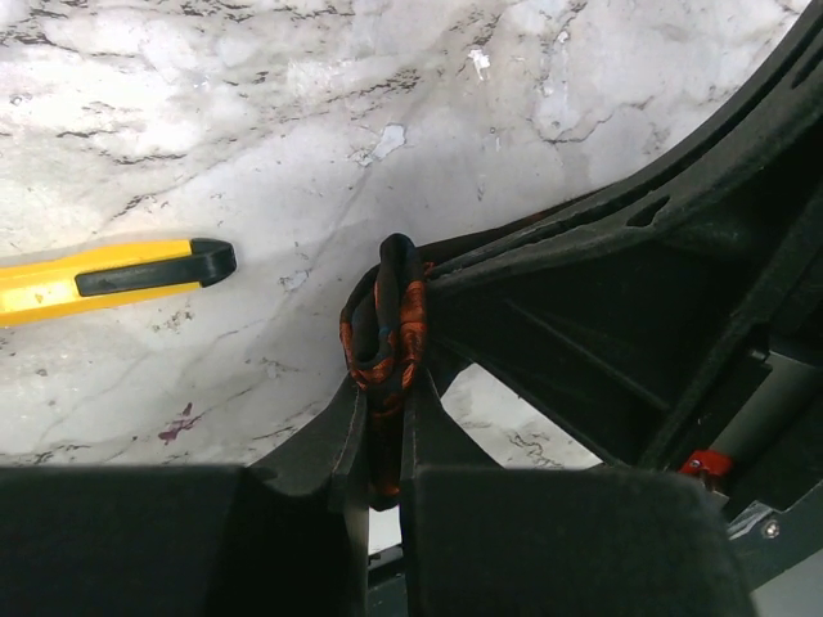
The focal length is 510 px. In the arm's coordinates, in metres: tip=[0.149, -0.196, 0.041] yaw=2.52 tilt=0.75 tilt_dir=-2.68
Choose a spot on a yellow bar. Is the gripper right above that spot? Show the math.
Yellow bar: pixel (35, 289)
Where the gripper would land: (362, 352)
Error right in the picture ≈ -0.089 m
Error up in the picture ≈ 0.030 m
Picture right, in the arm's axes = (cos(yaw), sin(yaw)) = (cos(2.52), sin(2.52)) = (-0.813, 0.582)
Picture up, in the arm's axes = (-sin(yaw), cos(yaw)) = (-0.582, -0.813)
Move = error right × picture right + error up × picture up = -0.089 × (-0.813, 0.582) + 0.030 × (-0.582, -0.813) = (0.055, -0.076) m
New position = tip + move = (0.149, -0.196) + (0.055, -0.076) = (0.204, -0.272) m
Length of the move = √(0.055² + (-0.076)²) = 0.094 m
Lined up (within 0.02 m)? 0.094 ≥ 0.02, so no
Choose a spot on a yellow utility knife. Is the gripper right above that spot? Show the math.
Yellow utility knife: pixel (104, 277)
Where the gripper would land: (362, 352)
Error right in the picture ≈ -0.073 m
Error up in the picture ≈ 0.033 m
Picture right, in the arm's axes = (cos(yaw), sin(yaw)) = (cos(2.52), sin(2.52)) = (-0.813, 0.582)
Picture up, in the arm's axes = (-sin(yaw), cos(yaw)) = (-0.582, -0.813)
Move = error right × picture right + error up × picture up = -0.073 × (-0.813, 0.582) + 0.033 × (-0.582, -0.813) = (0.040, -0.069) m
New position = tip + move = (0.149, -0.196) + (0.040, -0.069) = (0.189, -0.265) m
Length of the move = √(0.040² + (-0.069)²) = 0.080 m
Lined up (within 0.02 m)? 0.080 ≥ 0.02, so no
